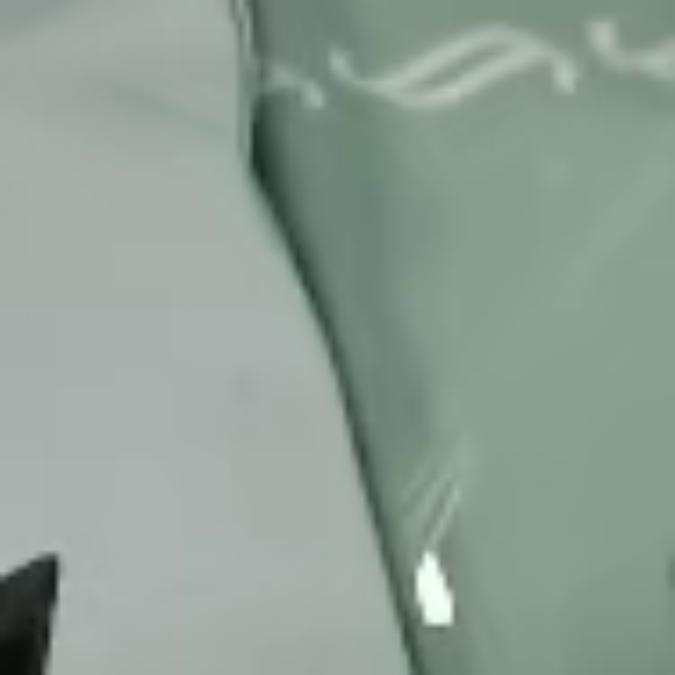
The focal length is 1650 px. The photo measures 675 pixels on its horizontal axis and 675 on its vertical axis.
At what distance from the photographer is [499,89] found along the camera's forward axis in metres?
0.209

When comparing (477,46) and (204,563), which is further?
(204,563)

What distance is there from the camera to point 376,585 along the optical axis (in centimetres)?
26.8

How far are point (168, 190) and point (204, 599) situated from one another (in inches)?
3.23

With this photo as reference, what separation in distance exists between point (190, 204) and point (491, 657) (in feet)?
0.285

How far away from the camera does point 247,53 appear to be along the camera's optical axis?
0.225 metres

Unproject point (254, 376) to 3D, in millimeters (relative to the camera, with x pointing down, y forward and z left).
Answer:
(6, 257, 13)

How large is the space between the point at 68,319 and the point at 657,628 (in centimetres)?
10.5

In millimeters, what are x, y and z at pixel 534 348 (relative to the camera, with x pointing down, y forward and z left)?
(1, 229, -27)

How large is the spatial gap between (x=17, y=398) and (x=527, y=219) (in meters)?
0.109

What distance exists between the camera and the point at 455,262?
0.227 meters

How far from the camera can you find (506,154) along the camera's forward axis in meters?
0.214

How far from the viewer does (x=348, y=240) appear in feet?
0.767

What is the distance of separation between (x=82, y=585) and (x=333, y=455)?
0.234ft

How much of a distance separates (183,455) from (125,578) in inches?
1.41

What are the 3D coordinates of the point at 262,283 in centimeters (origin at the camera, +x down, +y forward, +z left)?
(-0.8, 24.6, 1.1)

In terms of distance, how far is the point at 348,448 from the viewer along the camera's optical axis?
0.838 feet

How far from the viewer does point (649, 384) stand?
8.77 inches

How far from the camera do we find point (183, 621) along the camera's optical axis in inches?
11.66
